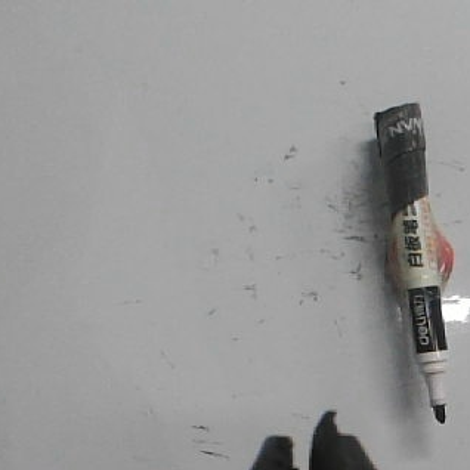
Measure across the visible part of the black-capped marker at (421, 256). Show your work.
Actual span ~ 13.6 cm
Endpoints: (398, 106), (446, 416)
Span in pixels = sqrt((446 - 398)**2 + (416 - 106)**2) = 314 px
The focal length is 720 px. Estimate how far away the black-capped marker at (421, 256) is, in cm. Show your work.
Depth = focal length * actual span / span in pixels = 720 * 13.6 / 314 = 31.2 cm
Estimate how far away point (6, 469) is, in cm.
34.4
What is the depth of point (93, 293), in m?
0.344
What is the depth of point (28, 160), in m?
0.349
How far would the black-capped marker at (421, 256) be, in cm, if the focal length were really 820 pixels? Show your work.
Depth = focal length * actual span / span in pixels = 820 * 13.6 / 314 = 35.5 cm
